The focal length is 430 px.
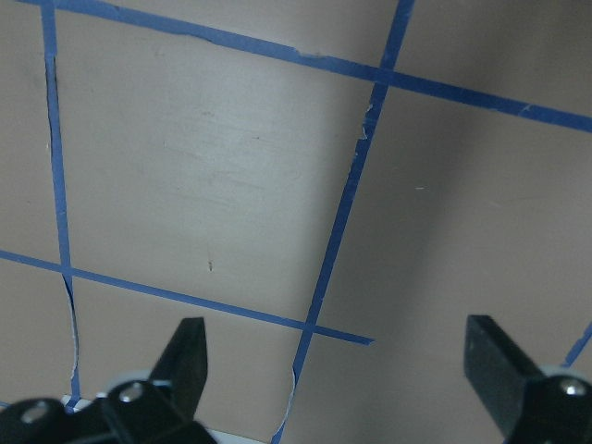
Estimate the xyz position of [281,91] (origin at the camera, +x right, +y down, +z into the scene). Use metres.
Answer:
(-0.015, -0.092, 0.306)

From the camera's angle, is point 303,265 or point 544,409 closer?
point 544,409

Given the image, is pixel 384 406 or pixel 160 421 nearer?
pixel 160 421

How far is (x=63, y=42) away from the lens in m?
0.31

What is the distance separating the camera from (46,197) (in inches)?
14.57

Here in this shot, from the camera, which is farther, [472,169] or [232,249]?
[232,249]

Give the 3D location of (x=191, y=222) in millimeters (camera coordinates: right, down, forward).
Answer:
(-94, 2, 366)

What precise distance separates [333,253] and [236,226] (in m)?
0.09

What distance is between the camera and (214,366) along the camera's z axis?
449mm

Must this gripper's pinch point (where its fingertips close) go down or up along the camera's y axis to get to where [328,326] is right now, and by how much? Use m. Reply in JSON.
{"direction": "down", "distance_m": 0.060}

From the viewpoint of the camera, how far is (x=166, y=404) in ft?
0.31

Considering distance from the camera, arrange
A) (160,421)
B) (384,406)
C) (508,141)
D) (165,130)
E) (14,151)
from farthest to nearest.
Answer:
(384,406) → (14,151) → (165,130) → (508,141) → (160,421)

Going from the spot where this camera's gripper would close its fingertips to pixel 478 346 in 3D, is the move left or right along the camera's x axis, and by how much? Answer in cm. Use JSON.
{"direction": "right", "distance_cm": 4.3}

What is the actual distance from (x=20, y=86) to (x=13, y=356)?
1.026ft

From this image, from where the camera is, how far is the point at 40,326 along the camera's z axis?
44.8 centimetres

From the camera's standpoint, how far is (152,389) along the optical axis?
10.1cm

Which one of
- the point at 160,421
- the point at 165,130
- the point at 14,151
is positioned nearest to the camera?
the point at 160,421

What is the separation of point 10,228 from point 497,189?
417 mm

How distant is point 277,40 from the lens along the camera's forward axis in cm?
29.0

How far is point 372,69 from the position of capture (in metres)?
0.29

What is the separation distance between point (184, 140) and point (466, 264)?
247 millimetres

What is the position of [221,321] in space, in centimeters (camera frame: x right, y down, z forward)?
(-7.9, 9.7, 41.7)

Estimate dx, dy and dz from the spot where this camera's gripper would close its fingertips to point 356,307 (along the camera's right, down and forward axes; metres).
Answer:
(0.037, 0.040, 0.232)

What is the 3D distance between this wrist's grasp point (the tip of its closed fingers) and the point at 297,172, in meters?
0.19

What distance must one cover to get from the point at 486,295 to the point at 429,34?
219 mm

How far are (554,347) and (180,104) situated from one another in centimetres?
38.1

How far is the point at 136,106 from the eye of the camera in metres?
0.32
